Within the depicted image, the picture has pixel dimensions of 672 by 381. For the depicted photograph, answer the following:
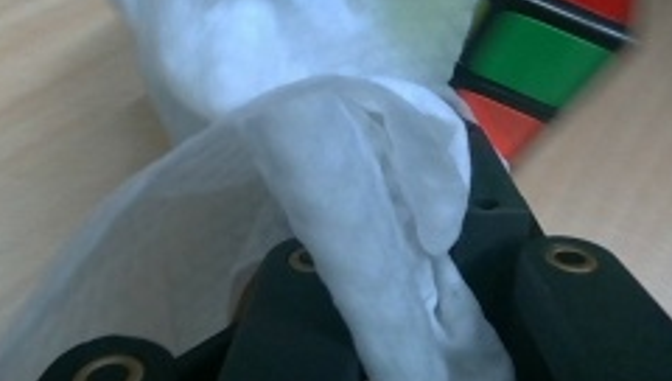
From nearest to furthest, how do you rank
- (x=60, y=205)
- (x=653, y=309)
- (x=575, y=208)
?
(x=653, y=309) < (x=60, y=205) < (x=575, y=208)

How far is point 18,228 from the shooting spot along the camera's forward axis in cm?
10.9

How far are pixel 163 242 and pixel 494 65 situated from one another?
5.8 cm

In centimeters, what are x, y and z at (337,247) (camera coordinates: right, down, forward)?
(0.0, 0.6, 6.8)

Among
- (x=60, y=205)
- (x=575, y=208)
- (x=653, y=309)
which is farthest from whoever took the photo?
(x=575, y=208)

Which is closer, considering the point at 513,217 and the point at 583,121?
the point at 513,217

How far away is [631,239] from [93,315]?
10.7 cm

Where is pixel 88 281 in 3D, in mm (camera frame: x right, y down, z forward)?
(-37, 13, 93)

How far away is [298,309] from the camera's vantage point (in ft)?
0.23

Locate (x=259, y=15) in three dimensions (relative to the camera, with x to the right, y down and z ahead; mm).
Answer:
(-10, -22, 76)

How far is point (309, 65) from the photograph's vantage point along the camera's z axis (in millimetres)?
78

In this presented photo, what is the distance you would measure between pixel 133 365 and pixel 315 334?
0.060 feet

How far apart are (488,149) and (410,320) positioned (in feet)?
0.11

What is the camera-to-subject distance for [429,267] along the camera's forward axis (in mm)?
78

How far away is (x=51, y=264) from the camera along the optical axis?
3.79 inches

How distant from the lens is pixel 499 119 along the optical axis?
100mm

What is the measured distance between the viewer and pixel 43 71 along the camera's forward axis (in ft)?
0.40

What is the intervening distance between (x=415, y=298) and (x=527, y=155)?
0.07m

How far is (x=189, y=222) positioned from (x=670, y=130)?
0.12 m

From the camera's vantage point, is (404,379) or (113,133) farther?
(113,133)

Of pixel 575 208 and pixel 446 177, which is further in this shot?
pixel 575 208

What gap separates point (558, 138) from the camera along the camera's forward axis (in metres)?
0.14

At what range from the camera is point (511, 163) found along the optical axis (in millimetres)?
129
